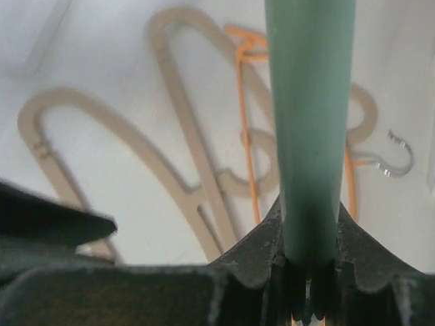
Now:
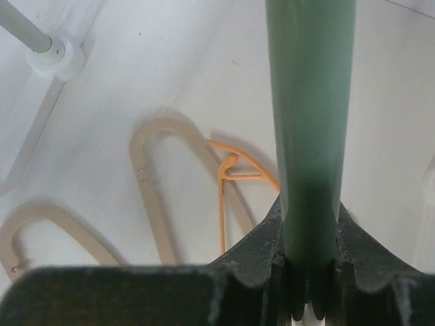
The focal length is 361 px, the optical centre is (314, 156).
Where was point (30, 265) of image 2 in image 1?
[52, 145]
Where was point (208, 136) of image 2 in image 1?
[224, 24]
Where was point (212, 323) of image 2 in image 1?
on the gripper
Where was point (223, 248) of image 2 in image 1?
[245, 123]
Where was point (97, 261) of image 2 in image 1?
[119, 139]
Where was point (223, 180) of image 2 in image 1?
[241, 63]
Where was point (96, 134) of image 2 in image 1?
[114, 26]
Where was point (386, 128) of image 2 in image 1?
[393, 17]
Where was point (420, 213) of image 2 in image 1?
[432, 90]
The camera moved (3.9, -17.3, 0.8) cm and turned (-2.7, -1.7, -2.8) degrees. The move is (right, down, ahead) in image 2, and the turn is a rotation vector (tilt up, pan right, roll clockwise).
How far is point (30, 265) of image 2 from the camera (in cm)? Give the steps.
Same point in image 1: (52, 145)
Lens distortion: too large to triangulate
Depth ≈ 41.0 cm
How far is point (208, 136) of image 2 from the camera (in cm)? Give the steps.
Same point in image 1: (224, 24)
Lens distortion: small
With the camera's turn undone = (224, 24) rotated by (2.7, 1.7, 2.8) degrees = (241, 1)
Parallax in y = 1 - 136 = -135 px
Pixels from centre = 1 - 156 = -155 px
Depth = (focal length × move down - pixels from centre × move ahead) / parallax = (361 × (-17.3) - (-155) × 0.8) / (-135) = (-6245.3 - (-124)) / (-135) = -6121.3 / (-135) = 45.3 cm
